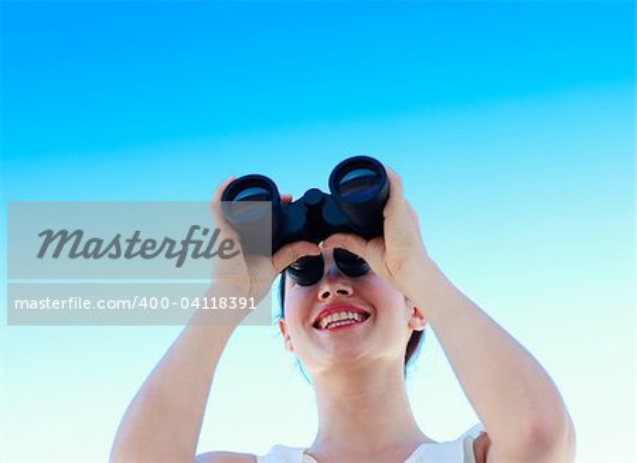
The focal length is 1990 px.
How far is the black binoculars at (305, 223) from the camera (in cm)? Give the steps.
Edge pixels: (220, 199), (389, 199)
Real span ~ 16.7 cm
Apparent span = 389 - 220 = 169 px
Distance from the camera = focal length * real span / apparent span = 1990 * 16.7 / 169 = 196.6 cm
